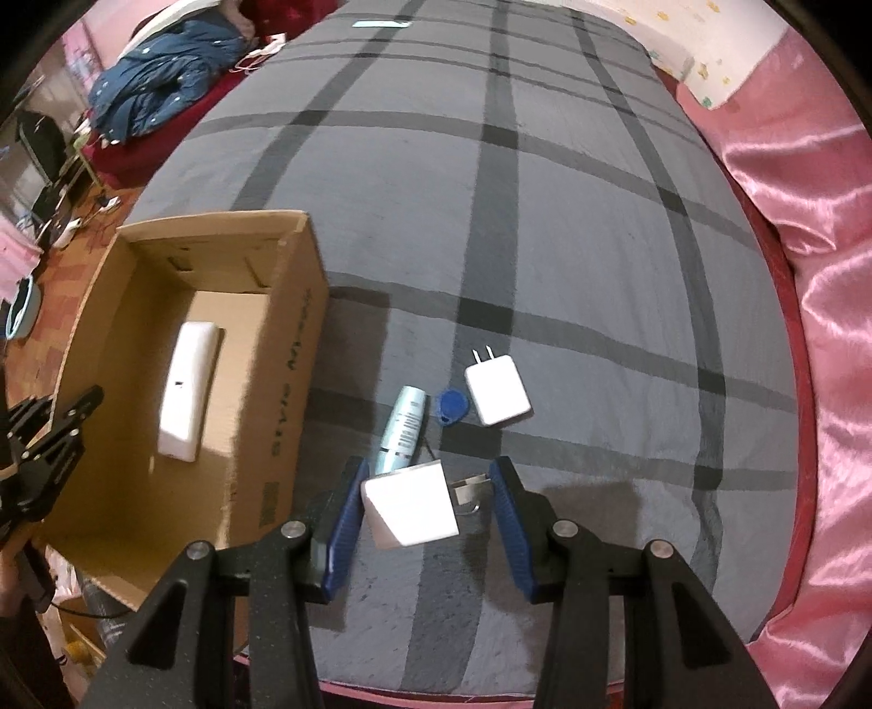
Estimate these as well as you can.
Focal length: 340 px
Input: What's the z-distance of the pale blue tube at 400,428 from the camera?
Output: Maybe 263 mm.
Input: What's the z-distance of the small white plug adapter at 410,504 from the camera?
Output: Maybe 104 mm.
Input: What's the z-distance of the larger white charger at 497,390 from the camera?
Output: Maybe 274 mm.
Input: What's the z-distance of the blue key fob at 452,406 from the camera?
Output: Maybe 285 mm.
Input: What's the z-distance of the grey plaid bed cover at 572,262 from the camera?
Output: Maybe 333 mm.
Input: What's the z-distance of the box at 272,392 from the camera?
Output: Maybe 197 mm.
